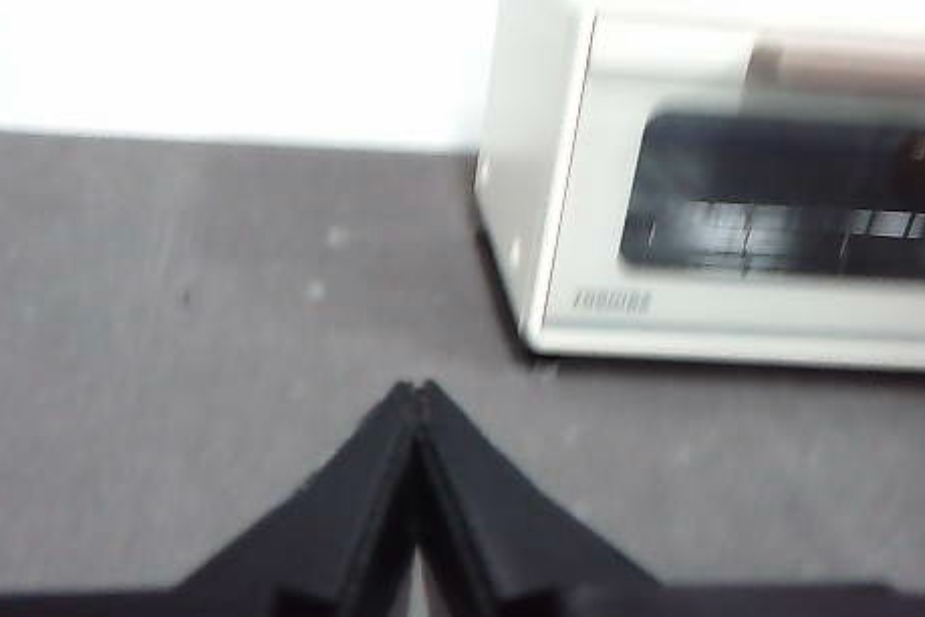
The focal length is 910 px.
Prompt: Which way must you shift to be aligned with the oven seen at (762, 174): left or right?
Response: Right.

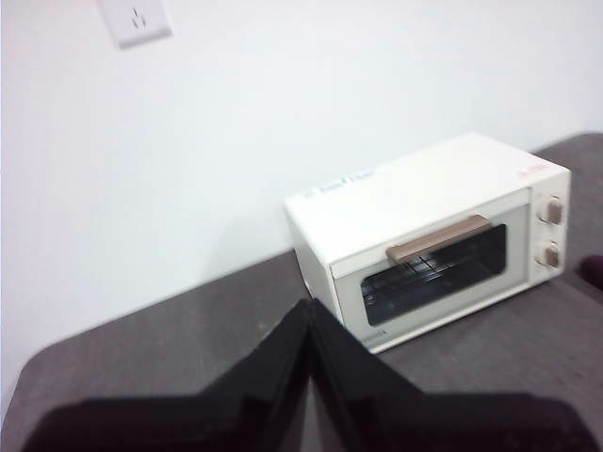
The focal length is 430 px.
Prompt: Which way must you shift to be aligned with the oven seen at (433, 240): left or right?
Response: Right.

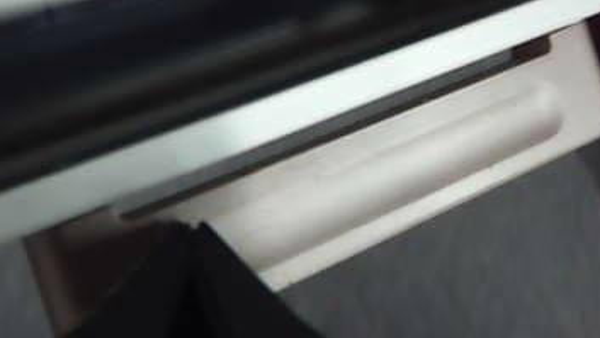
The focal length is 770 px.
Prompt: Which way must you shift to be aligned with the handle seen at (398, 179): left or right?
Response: Right.

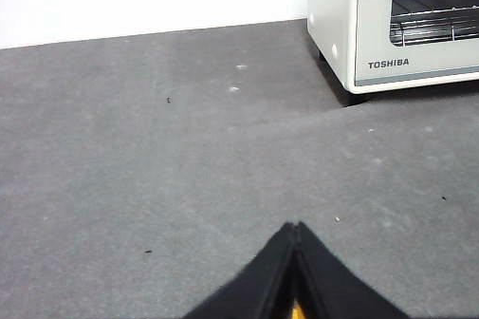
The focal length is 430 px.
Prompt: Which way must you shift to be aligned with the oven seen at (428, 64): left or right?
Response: Right.

